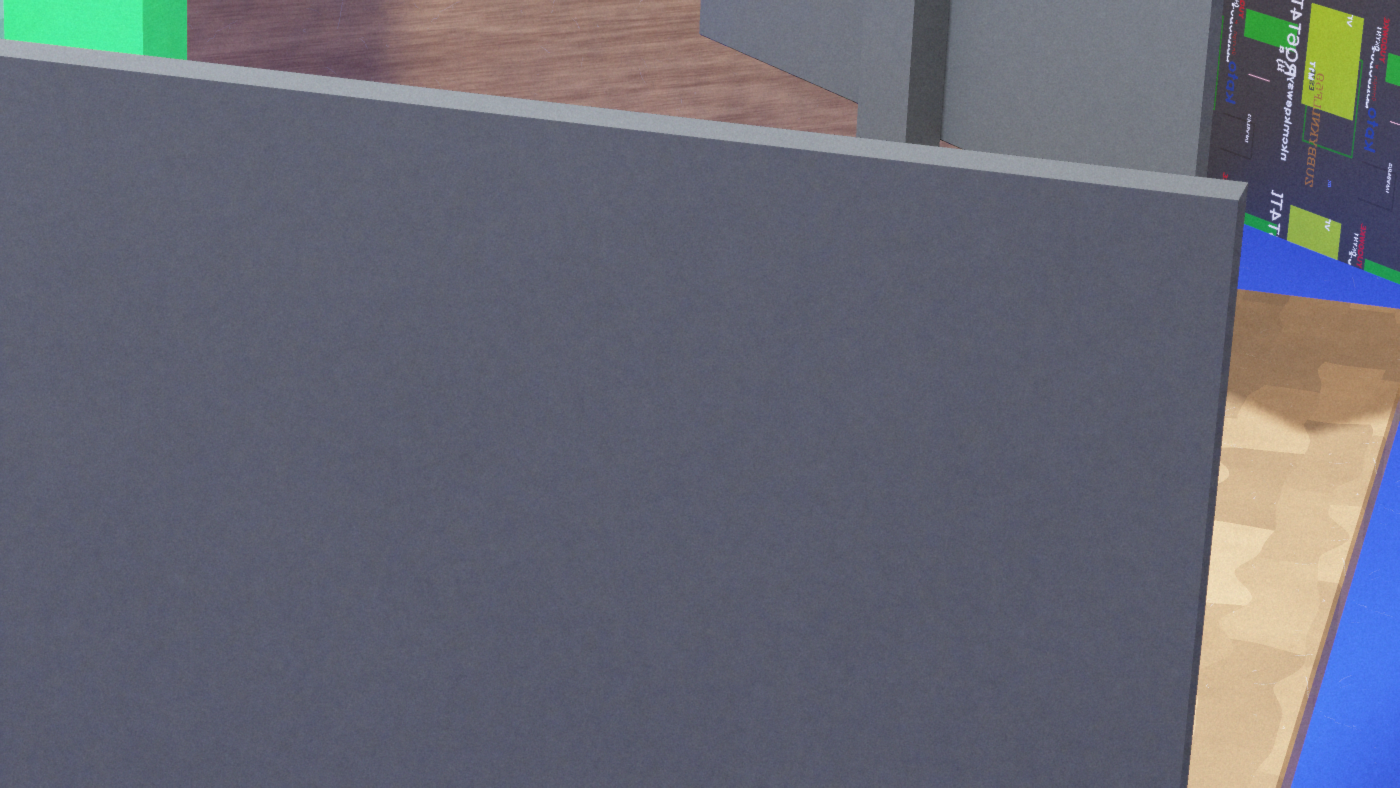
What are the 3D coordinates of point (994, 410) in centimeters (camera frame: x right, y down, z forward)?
(8.3, 0.5, 94.3)

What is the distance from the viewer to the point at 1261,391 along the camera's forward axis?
2013mm

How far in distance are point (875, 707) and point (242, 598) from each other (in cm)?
20.1

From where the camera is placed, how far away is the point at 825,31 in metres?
2.134

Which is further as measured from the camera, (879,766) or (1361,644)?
(1361,644)

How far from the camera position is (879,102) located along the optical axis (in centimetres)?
203.9

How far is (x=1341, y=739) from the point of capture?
383.3cm

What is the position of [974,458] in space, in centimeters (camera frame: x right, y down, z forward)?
(7.8, 1.8, 94.9)

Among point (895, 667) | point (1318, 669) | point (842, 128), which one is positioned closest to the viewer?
point (895, 667)

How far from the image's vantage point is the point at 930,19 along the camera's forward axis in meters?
2.001

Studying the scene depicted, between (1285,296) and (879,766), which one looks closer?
(879,766)

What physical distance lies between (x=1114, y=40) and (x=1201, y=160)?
9.5 cm

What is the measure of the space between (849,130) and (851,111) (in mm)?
32

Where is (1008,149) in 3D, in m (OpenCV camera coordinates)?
(0.182, -0.144, 1.971)

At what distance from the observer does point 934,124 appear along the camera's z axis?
2.026m

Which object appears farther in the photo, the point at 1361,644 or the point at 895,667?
the point at 1361,644

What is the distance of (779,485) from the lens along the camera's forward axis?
3.178 feet

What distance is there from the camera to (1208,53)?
1.797m

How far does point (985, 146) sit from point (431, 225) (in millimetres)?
1051

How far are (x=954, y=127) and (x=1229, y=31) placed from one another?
12.924 ft

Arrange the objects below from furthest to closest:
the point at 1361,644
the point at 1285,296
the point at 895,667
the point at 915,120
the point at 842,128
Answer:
the point at 842,128, the point at 1361,644, the point at 1285,296, the point at 915,120, the point at 895,667

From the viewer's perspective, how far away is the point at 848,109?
552.4 centimetres

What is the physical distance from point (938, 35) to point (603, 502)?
1.064 metres
